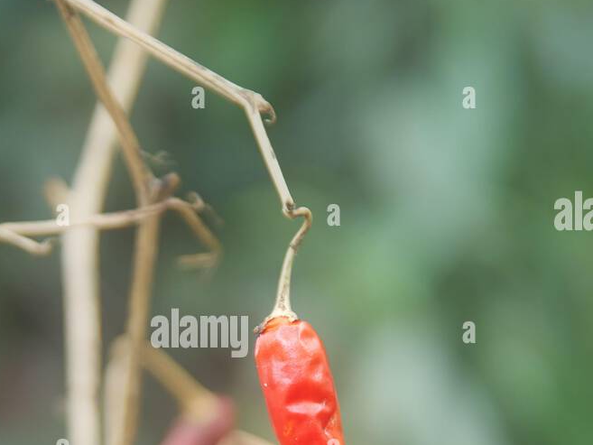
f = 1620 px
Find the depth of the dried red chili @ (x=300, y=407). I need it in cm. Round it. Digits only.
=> 26
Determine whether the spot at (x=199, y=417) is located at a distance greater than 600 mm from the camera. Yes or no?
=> No
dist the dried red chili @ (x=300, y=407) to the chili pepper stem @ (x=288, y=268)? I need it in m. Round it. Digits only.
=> 0.02
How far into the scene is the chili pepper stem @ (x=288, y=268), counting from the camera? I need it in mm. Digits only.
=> 247
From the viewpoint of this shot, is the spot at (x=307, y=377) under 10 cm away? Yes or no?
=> No
